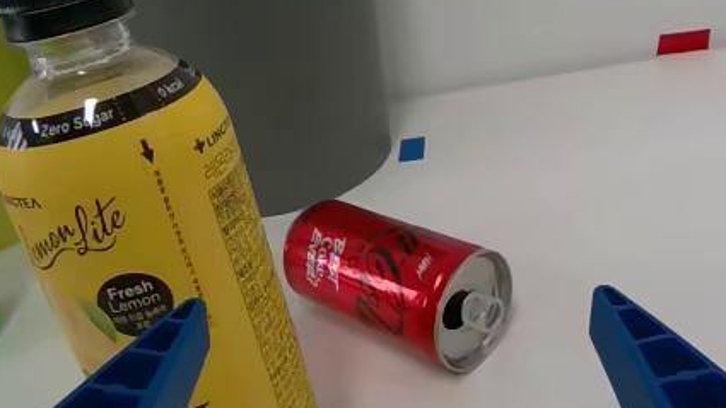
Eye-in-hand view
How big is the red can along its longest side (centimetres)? 11.4 cm
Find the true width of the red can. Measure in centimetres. 4.9 cm
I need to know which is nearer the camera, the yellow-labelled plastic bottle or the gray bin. the yellow-labelled plastic bottle
